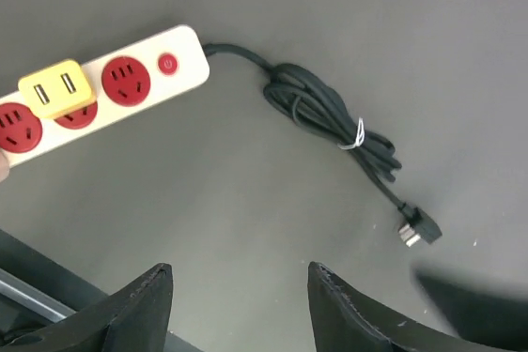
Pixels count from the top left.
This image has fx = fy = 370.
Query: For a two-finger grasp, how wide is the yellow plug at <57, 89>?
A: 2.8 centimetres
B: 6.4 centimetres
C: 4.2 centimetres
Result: C
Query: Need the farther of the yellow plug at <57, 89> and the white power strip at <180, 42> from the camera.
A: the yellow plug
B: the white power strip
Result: B
